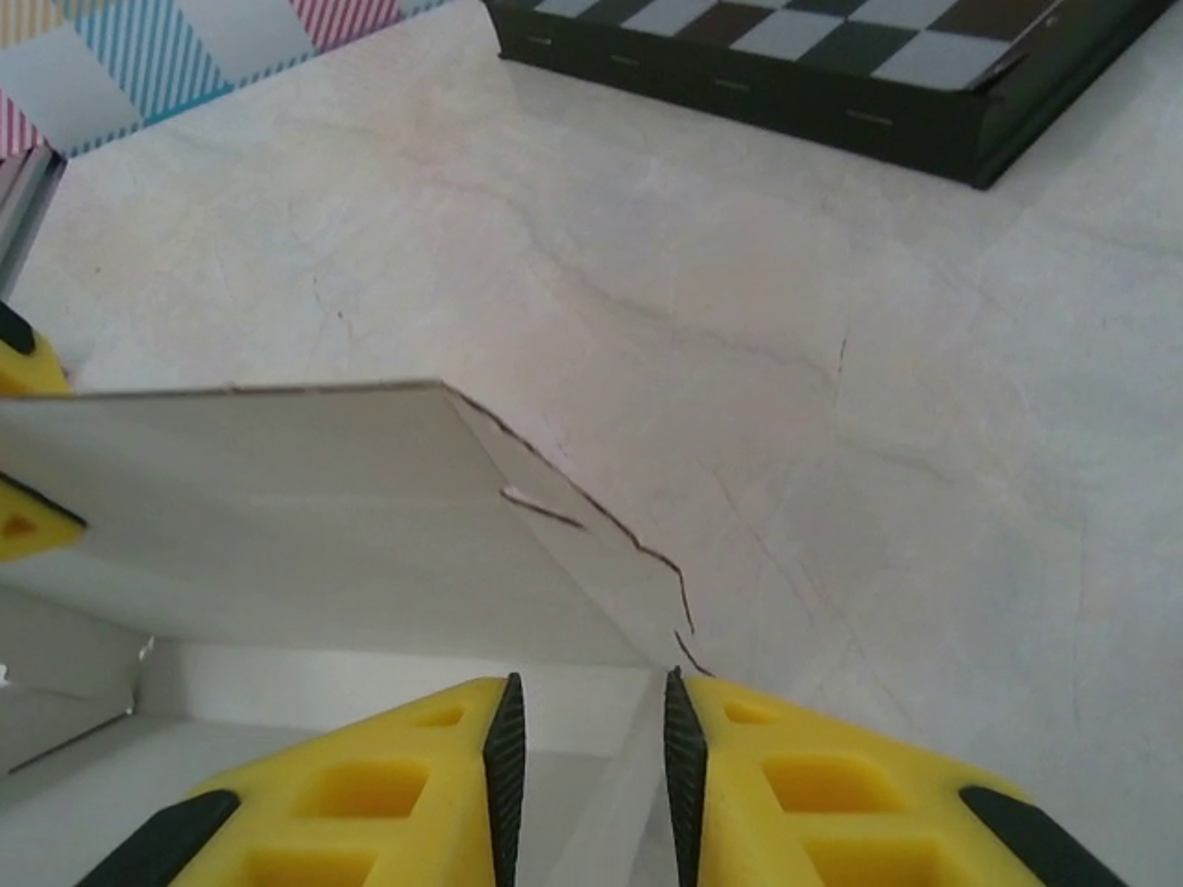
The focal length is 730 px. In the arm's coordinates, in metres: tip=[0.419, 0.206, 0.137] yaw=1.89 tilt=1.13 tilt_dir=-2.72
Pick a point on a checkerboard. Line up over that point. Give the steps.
Checkerboard: at (938, 45)
Spot straight below the gripper: (696, 865)
Gap right in the image ≈ 0.140 m
Gap up in the image ≈ 0.300 m
Image right, in the arm's axes = (cos(yaw), sin(yaw)) = (cos(1.89), sin(1.89)) = (-0.314, 0.949)
Image up, in the arm's axes = (-sin(yaw), cos(yaw)) = (-0.949, -0.314)
Move = gap right × image right + gap up × image up = 0.140 × (-0.314, 0.949) + 0.300 × (-0.949, -0.314) = (-0.329, 0.039) m
Goal = tip + move = (0.419, 0.206) + (-0.329, 0.039) = (0.090, 0.245) m
Distance to move = √((-0.329)² + 0.039²) = 0.331 m
Lined up to begin with (within 0.02 m)? 0.331 ≥ 0.02, so no
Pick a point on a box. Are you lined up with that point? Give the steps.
Box: at (943, 87)
Spot straight below the gripper: (696, 865)
Gap right in the image ≈ 0.132 m
Gap up in the image ≈ 0.266 m
Image right, in the arm's axes = (cos(yaw), sin(yaw)) = (cos(1.89), sin(1.89)) = (-0.314, 0.949)
Image up, in the arm's axes = (-sin(yaw), cos(yaw)) = (-0.949, -0.314)
Move = gap right × image right + gap up × image up = 0.132 × (-0.314, 0.949) + 0.266 × (-0.949, -0.314) = (-0.294, 0.042) m
Goal = tip + move = (0.419, 0.206) + (-0.294, 0.042) = (0.125, 0.248) m
Distance to move = √((-0.294)² + 0.042²) = 0.297 m
Lined up (within 0.02 m)? 0.297 ≥ 0.02, so no
